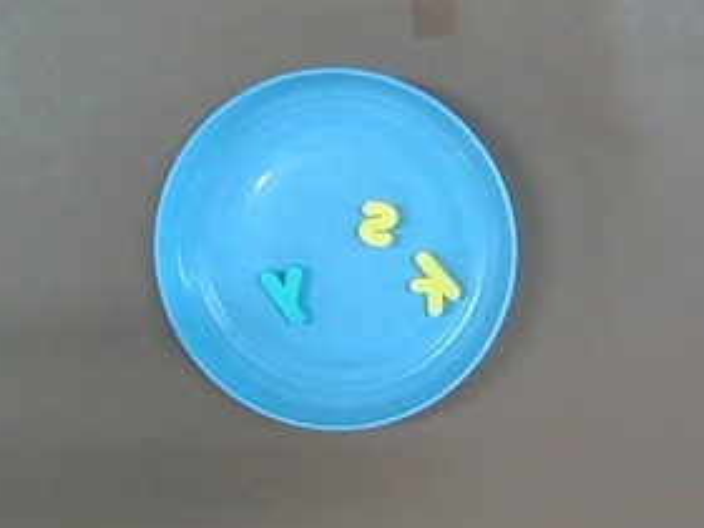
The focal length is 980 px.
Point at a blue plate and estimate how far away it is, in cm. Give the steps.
Pixel: (338, 235)
Endpoints: (157, 248), (516, 248)
Size in pixels = 516 − 157 = 359 px
Physical size ≈ 19.6 cm
Depth = focal length × physical size / size in pixels = 980 × 19.6 / 359 = 53.5 cm
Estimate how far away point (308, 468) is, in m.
0.567
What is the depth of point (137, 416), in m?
0.566
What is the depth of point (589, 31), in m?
0.538
